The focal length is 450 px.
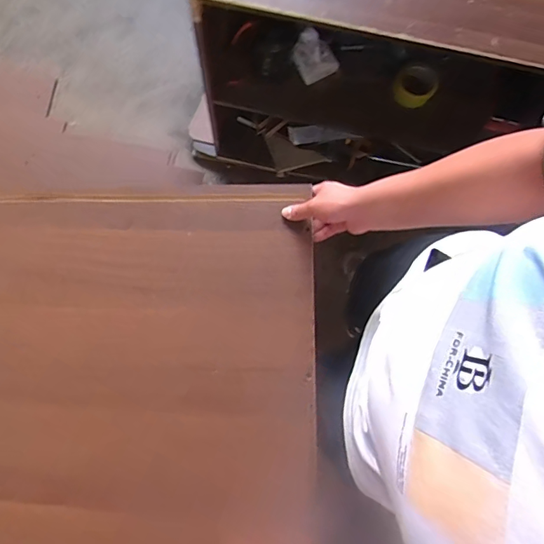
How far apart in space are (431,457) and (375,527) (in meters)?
0.42

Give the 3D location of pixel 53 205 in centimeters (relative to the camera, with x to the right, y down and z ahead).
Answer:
(-37.7, -11.6, 75.0)

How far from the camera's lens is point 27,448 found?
73.7cm

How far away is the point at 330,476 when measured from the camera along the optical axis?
72.4 cm

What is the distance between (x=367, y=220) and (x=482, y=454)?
383 millimetres

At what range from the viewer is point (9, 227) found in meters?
0.77

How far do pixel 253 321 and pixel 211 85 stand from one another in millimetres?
653

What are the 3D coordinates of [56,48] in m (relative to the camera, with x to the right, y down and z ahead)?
(-0.805, -0.829, 1.523)

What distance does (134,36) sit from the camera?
1575 mm

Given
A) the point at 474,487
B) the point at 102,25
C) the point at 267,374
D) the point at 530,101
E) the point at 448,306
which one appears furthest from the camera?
the point at 102,25

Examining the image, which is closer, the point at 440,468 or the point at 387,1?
the point at 440,468

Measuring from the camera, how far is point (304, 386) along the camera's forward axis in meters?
0.73

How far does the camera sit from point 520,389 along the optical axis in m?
0.28

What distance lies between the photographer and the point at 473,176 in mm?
506

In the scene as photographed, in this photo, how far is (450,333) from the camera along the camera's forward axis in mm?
367

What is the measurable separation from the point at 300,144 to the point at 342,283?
0.46m

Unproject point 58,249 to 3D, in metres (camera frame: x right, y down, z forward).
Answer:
(-0.369, -0.041, 0.760)

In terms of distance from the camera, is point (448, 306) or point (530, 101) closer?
point (448, 306)

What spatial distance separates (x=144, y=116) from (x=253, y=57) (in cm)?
59.0

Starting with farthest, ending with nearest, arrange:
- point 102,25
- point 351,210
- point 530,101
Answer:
1. point 102,25
2. point 530,101
3. point 351,210

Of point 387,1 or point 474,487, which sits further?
point 387,1

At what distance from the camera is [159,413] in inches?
29.75

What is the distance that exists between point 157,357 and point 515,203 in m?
0.55
